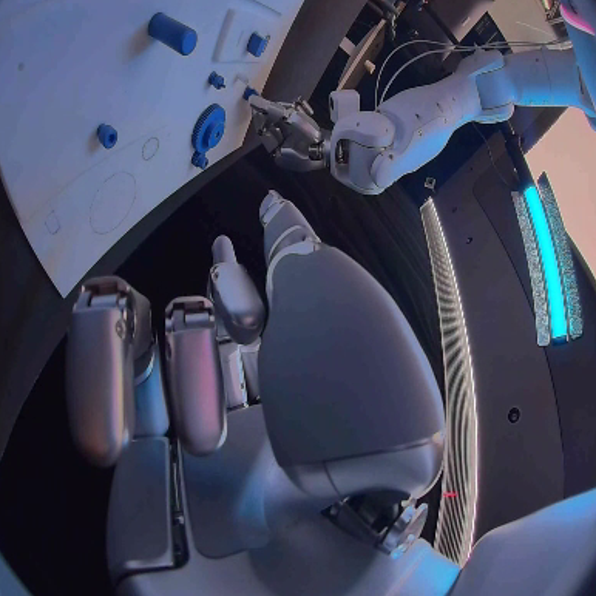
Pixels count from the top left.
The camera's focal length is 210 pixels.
1. what is distance of the point at (425, 266) to the camera
A. 0.9 m
B. 1.8 m
B
2. From this vantage point, how far off is the point at (379, 235)?
A. 5.3 m
B. 1.5 m
C. 10.1 m
D. 2.8 m
B
3. Tell me how far it is between the point at (164, 167) and the point at (379, 235).
A. 2.4 m
B. 1.5 m
B
4. Looking at this photo, would you say the point at (413, 207) is nearer to the camera than the point at (132, 118)?
A. Yes
B. No
B
5. What's the distance from my viewpoint to the point at (428, 175)?
A. 2.3 m
B. 4.7 m
A
6. Would you say the point at (164, 102) is behind the point at (164, 167), depth-wise, from the camera's view?
A. No
B. Yes
A
7. I want to know how far the point at (413, 207) is from the point at (428, 175).
A. 1.8 m
B. 0.5 m
C. 0.8 m
D. 1.2 m
B
